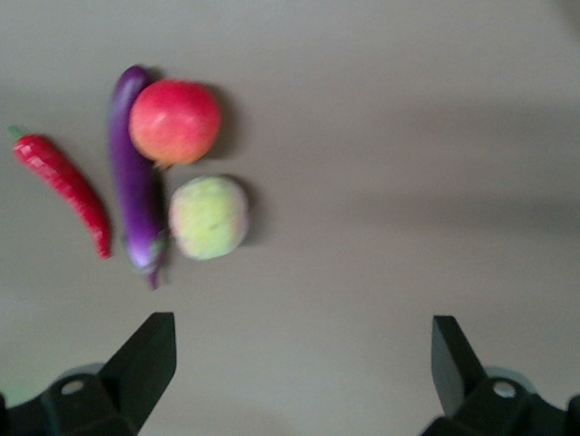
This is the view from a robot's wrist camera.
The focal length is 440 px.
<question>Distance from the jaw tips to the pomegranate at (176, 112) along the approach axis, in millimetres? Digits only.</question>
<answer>223</answer>
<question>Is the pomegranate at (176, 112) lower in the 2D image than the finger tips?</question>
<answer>no</answer>
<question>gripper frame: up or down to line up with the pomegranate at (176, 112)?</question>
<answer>up</answer>
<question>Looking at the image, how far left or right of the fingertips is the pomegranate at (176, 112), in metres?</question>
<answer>0.124 to the left</answer>
